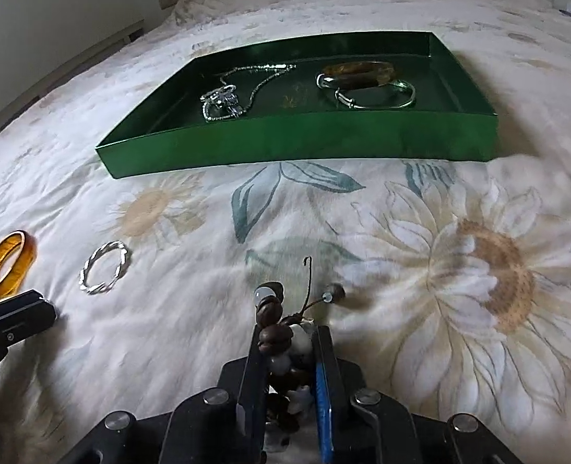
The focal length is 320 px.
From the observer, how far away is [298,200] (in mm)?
177

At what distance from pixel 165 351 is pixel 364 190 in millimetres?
130

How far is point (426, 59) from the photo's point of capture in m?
0.30

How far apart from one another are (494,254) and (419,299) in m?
0.04

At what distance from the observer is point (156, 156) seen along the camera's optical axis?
0.743ft

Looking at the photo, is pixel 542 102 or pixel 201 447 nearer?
pixel 201 447

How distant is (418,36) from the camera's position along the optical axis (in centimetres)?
29.5

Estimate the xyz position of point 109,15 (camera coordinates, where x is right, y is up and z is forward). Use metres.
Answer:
(-1.083, 1.352, 1.428)

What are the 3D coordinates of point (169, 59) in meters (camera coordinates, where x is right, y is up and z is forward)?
(-0.244, 0.365, 0.577)

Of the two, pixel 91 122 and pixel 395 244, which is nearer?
pixel 395 244

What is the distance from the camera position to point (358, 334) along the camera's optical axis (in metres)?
0.12

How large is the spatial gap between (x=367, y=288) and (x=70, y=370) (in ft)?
0.52

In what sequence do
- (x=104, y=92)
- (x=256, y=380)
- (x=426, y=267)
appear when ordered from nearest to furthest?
(x=256, y=380) < (x=426, y=267) < (x=104, y=92)

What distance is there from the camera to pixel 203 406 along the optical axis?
2.75 inches

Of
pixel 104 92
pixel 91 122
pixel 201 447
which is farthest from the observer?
pixel 104 92

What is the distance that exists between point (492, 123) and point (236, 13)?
1.15m

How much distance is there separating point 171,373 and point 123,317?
0.154ft

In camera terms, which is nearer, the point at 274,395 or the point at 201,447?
the point at 201,447

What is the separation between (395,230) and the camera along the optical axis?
0.15 meters

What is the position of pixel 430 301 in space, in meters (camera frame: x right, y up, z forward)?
(0.059, -0.028, 0.120)

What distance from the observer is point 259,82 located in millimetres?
322

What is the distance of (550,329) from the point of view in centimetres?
9.5

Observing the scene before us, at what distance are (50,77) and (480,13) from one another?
1.79 metres
